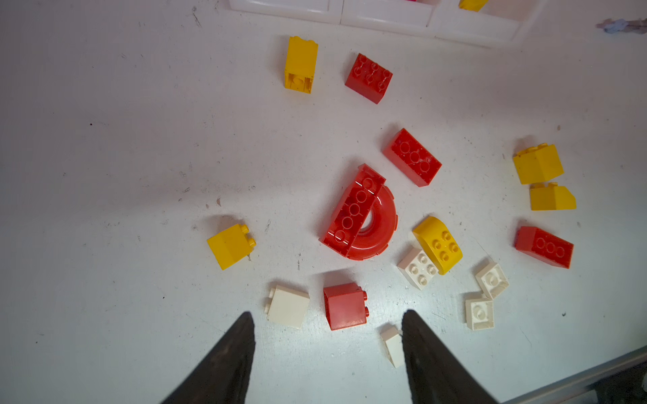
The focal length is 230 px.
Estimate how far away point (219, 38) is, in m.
0.261
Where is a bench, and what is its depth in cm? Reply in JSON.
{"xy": [122, 139], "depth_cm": 23.6}
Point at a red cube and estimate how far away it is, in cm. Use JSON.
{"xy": [344, 306], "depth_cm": 23.3}
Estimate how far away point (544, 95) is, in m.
0.334
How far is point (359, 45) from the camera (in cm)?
29.0
